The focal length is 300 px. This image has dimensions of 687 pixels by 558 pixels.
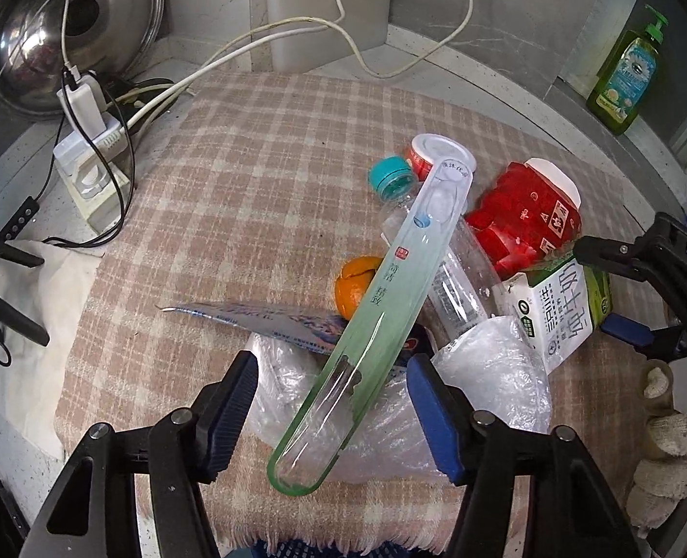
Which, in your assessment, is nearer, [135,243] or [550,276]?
[550,276]

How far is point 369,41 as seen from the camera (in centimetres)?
39.9

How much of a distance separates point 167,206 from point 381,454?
0.237 m

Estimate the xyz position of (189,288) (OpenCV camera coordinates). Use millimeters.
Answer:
(-106, 7, 188)

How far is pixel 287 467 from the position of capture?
0.395 ft

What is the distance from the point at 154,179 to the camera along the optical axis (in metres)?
0.219

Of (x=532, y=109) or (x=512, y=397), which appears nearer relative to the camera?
(x=512, y=397)

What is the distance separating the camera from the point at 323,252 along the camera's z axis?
0.214 meters

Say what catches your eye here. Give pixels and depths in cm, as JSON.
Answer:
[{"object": "long green tube package", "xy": [377, 324], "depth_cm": 14.5}, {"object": "crumpled plastic bag", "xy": [489, 379], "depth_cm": 12.1}, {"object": "checked cloth", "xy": [240, 179], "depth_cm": 23.4}]

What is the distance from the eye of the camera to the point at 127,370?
15.5cm

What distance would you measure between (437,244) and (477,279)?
70 mm

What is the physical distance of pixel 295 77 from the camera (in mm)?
312

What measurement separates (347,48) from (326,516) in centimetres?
55.6

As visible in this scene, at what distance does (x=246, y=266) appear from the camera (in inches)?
7.92

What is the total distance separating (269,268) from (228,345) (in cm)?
6.0

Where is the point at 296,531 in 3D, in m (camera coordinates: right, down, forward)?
(-0.026, 0.149, 0.129)

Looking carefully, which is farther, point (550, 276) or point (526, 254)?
point (526, 254)

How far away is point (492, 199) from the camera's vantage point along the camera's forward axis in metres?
0.237
